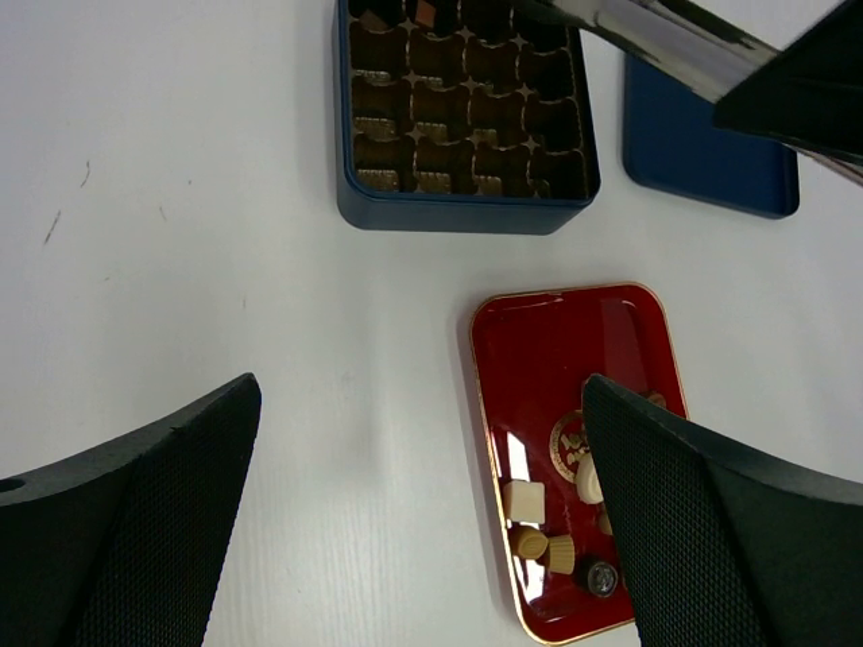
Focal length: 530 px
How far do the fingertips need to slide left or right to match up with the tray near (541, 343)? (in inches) Just about 3 inches right.
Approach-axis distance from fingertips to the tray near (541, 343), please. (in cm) 17 centimetres along the approach axis.
